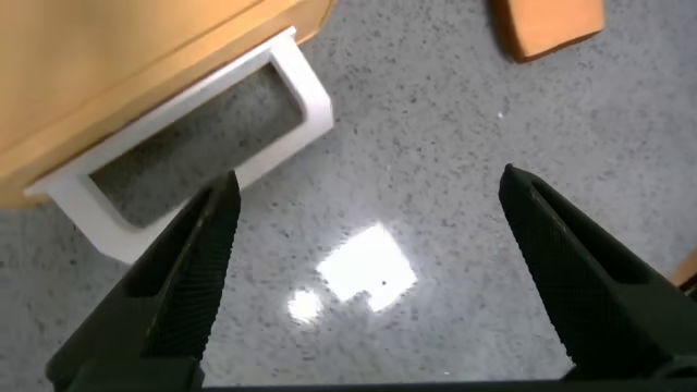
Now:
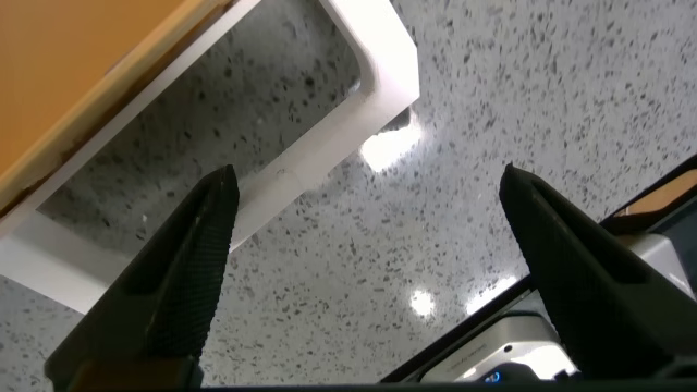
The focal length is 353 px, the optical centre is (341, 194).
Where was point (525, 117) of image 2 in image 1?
[503, 302]
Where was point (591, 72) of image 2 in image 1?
hidden
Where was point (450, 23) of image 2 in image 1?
[456, 253]
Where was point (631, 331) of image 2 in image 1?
on the gripper
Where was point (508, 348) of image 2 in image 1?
out of view
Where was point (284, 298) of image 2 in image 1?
out of view
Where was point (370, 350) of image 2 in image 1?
out of view
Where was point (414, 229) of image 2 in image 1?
[440, 374]
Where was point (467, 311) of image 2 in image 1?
out of view
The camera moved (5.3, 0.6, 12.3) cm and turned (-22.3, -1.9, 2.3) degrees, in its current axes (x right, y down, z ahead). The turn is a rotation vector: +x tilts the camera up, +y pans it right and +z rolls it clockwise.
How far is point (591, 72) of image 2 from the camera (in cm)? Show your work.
Match in image 1: hidden, so can't triangulate
Depth by eye ≈ 16.8 cm
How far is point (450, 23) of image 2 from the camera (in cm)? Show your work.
Match in image 1: (456, 253)
Lens distortion: small
Corrected for the turn = (456, 253) rotated by (22.3, 1.9, -2.3) degrees = (470, 109)
Parallax in y = 109 - 23 = 86 px
Pixels from centre = 109 - 194 = -85 px
Depth = (focal length * move down - pixels from centre * move ahead) / parallax = (353 * 0.6 - (-85) * 12.3) / 86 = (211.8 - (-1045.5)) / 86 = 1257.3 / 86 = 14.6 cm
